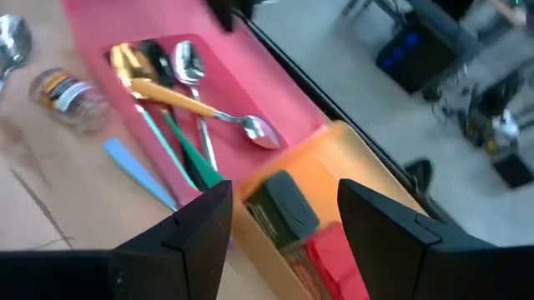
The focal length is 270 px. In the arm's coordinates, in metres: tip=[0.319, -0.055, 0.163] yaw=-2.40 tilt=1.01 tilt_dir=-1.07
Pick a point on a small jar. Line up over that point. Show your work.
Small jar: at (71, 99)
Where the gripper would land: (209, 272)
Error right in the image ≈ -0.147 m
Error up in the image ≈ 0.124 m
Image right, in the arm's axes = (cos(yaw), sin(yaw)) = (cos(-2.40), sin(-2.40)) = (-0.737, -0.675)
Image up, in the arm's axes = (-sin(yaw), cos(yaw)) = (0.675, -0.737)
Move = error right × image right + error up × image up = -0.147 × (-0.737, -0.675) + 0.124 × (0.675, -0.737) = (0.192, 0.008) m
Target = tip + move = (0.319, -0.055) + (0.192, 0.008) = (0.511, -0.047) m
Distance to move = √(0.192² + 0.008²) = 0.192 m
Lined up before moving (within 0.02 m)? 0.192 ≥ 0.02, so no
